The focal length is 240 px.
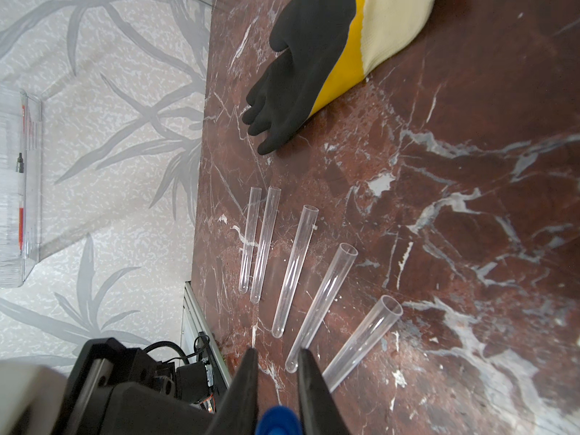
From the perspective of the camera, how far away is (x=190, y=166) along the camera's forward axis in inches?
26.08

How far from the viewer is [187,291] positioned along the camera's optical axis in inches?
27.68

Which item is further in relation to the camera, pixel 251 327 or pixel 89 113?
pixel 89 113

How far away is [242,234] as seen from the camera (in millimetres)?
386

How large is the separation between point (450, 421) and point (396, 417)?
0.119ft

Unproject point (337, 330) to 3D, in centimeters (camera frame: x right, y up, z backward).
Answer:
(4.0, -9.1, -21.4)

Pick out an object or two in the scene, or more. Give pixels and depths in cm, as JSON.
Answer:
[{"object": "blue stopper", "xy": [279, 419], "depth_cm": 8.0}]

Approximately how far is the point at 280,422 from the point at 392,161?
15.7 cm

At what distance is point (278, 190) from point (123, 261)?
0.56 meters

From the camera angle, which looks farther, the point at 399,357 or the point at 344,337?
the point at 344,337

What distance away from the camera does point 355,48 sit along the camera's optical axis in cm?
18.9

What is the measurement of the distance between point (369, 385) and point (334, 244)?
10.3cm

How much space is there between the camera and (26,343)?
0.55 m

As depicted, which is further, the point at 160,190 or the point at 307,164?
the point at 160,190

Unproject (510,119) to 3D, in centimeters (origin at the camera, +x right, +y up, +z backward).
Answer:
(10.7, 4.5, -12.6)

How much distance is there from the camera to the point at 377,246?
184 mm

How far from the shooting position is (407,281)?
16.5 cm

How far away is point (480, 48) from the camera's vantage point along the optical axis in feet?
0.45
